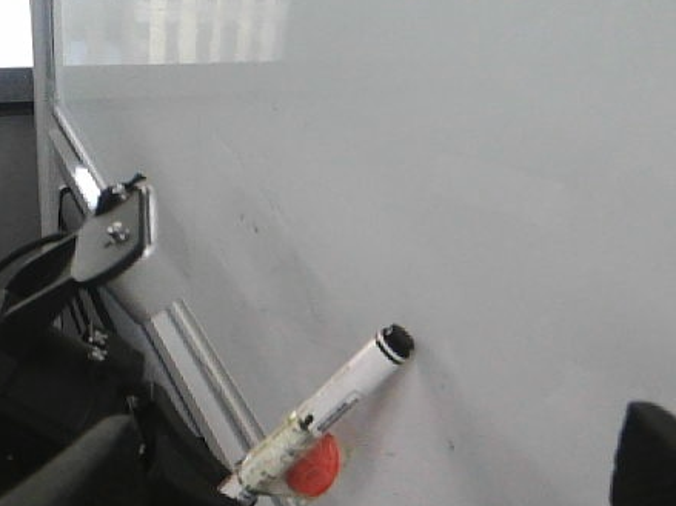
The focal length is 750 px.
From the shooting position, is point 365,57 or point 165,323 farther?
point 165,323

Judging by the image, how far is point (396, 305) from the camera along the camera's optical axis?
307mm

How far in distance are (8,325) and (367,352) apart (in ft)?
0.44

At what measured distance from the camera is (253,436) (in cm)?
45.5

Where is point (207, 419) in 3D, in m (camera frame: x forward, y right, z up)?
(0.527, -0.090, -0.115)

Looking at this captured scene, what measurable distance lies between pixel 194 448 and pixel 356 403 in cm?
7.8

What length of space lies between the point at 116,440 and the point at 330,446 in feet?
0.82

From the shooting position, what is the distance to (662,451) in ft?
0.30

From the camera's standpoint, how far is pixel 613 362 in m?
0.21

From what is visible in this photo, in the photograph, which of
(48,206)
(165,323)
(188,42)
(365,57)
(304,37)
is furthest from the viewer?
(48,206)

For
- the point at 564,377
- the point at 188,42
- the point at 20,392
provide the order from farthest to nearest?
the point at 188,42 → the point at 20,392 → the point at 564,377

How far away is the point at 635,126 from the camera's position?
195 millimetres

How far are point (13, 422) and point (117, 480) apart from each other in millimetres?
187

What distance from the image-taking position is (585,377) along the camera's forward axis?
0.22 metres

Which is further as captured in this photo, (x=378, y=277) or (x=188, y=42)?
(x=188, y=42)

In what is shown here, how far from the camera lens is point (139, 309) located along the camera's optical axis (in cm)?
25.8

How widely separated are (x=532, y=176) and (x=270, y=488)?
0.18m

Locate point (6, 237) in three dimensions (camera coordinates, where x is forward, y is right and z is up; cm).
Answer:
(94.4, -39.8, 1.8)

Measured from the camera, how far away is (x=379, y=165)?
0.30 meters

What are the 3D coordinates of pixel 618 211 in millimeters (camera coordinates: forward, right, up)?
(203, 77, 11)

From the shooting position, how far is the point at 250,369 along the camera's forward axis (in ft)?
1.49

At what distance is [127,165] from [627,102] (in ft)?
1.59

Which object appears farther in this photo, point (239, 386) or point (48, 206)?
point (48, 206)
